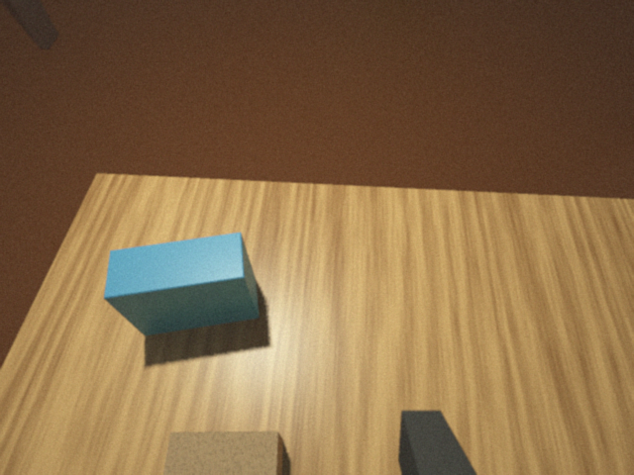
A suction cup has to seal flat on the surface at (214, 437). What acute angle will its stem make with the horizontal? 89 deg
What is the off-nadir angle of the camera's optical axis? 33 deg
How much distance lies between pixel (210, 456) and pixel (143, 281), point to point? 13.4 cm
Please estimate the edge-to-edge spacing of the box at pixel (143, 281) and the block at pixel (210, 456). 9.2 cm
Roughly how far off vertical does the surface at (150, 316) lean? 0 deg
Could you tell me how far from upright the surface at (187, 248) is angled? 90 deg
